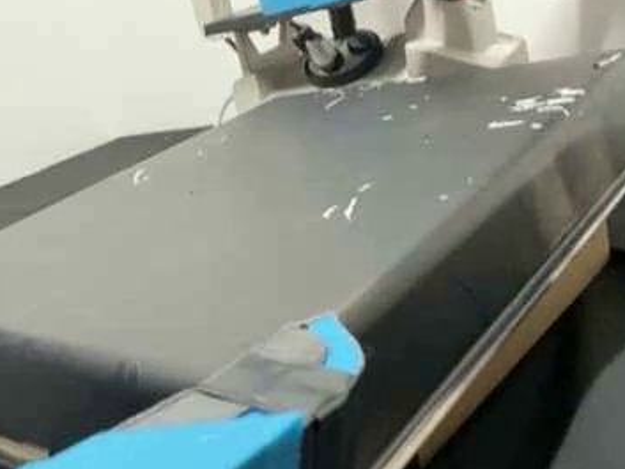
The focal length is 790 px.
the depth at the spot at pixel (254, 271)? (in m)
Roughly 0.281 m.
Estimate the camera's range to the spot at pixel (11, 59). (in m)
Roughly 1.177 m.
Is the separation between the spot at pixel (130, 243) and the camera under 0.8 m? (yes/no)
Yes.
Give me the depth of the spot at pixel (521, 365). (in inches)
Roughly 15.5 in.
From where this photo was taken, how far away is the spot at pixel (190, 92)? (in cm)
Roughly 118.1 cm.
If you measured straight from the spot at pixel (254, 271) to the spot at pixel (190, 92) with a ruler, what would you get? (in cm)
Roughly 94.2 cm.
